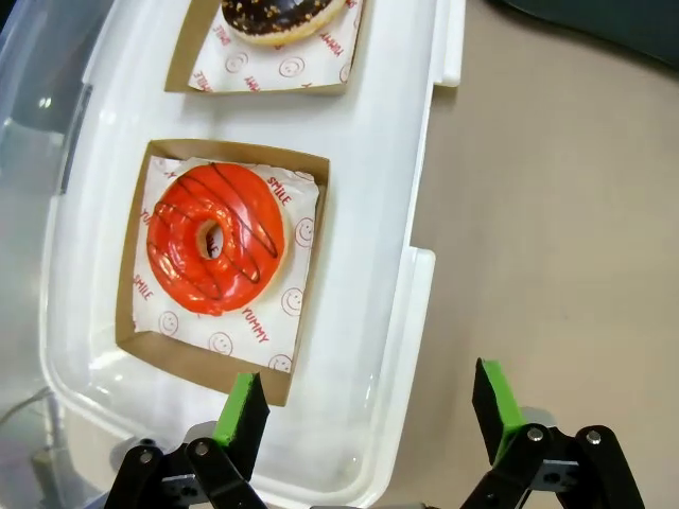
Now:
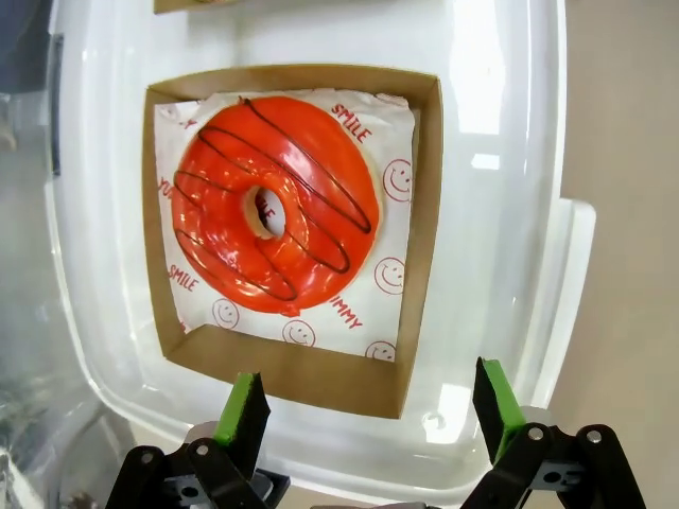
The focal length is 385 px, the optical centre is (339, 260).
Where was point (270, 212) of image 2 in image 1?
[214, 248]
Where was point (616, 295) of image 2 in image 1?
[471, 331]
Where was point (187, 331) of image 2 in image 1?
[136, 330]
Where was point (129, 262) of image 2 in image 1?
[102, 275]
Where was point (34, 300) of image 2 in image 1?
[17, 287]
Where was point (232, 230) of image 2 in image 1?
[187, 247]
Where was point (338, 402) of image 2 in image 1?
hidden
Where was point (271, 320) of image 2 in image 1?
[201, 330]
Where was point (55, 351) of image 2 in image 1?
[21, 337]
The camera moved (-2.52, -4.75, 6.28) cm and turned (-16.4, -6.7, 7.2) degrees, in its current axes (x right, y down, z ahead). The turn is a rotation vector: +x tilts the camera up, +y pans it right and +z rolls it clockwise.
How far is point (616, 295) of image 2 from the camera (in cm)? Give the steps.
Same point in image 1: (471, 331)
Lens distortion: too large to triangulate
Depth by eye ≈ 14.8 cm
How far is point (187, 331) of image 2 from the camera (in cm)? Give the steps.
Same point in image 1: (136, 330)
Lens distortion: too large to triangulate
Depth by eye ≈ 20.4 cm
